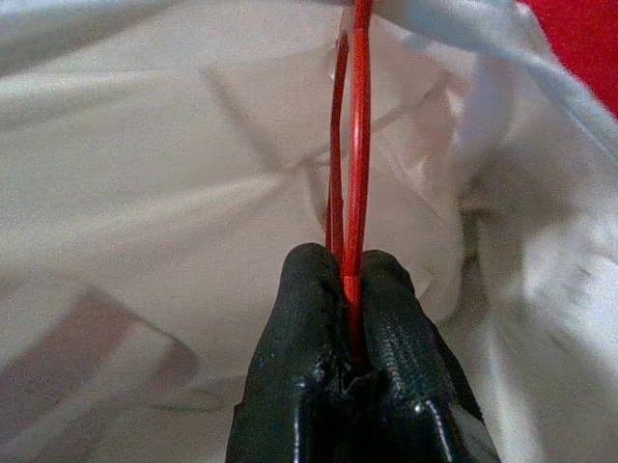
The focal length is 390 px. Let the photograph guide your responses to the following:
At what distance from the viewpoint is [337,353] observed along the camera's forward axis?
6.0 centimetres

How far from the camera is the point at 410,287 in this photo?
0.261 ft

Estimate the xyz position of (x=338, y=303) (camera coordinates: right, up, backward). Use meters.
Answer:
(0.005, -0.013, -0.070)

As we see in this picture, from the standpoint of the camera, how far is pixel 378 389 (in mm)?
60

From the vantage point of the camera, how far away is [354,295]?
0.075 meters

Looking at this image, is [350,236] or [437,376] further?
[350,236]

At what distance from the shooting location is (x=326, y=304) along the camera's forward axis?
6.8 centimetres

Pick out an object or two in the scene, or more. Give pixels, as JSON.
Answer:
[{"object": "red hanger", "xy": [352, 145]}]

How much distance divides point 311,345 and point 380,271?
2.6cm

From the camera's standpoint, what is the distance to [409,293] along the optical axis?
7.5 centimetres

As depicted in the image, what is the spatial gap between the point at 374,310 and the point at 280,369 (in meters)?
0.020

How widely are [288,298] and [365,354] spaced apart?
1.7 cm

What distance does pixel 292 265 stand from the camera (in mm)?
80

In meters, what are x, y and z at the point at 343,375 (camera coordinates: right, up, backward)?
(0.005, -0.022, -0.059)

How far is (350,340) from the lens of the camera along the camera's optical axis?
0.069 meters

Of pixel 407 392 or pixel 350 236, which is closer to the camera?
pixel 407 392
